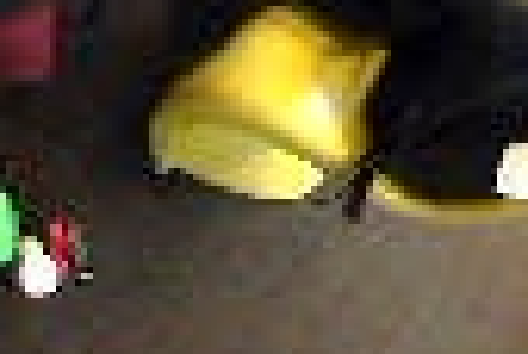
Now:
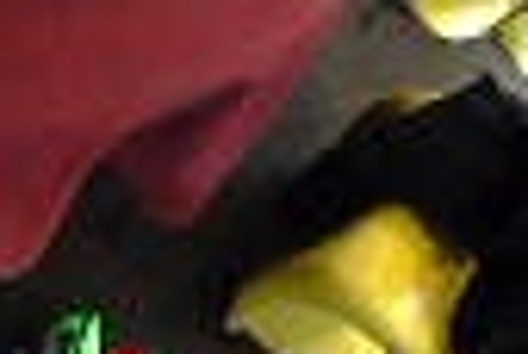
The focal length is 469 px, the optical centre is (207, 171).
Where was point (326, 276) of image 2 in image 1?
[218, 91]
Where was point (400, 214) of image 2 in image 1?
[285, 12]
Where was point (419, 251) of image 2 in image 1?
[314, 47]
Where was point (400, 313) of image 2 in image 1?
[309, 116]
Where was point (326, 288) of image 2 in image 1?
[221, 104]
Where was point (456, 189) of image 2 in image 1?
out of view
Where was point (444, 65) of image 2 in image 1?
out of view
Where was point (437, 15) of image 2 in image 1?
out of view
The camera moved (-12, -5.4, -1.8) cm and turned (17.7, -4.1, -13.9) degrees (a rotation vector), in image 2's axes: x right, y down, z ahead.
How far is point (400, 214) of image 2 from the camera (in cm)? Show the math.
Match in image 1: (285, 12)
Lens distortion: too large to triangulate
Estimated depth ≈ 74.7 cm
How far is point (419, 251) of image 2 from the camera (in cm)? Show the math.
Match in image 1: (314, 47)
Lens distortion: too large to triangulate
Estimated depth ≈ 72.2 cm
